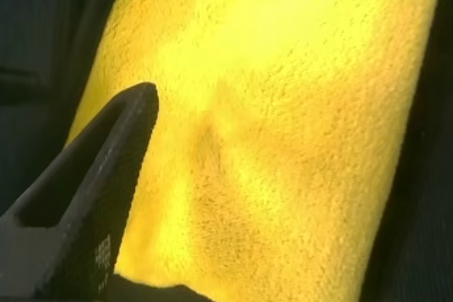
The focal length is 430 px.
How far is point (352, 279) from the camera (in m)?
0.138
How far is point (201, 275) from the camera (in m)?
0.145
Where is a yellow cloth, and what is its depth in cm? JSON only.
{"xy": [271, 24], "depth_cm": 13.5}
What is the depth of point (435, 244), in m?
0.159
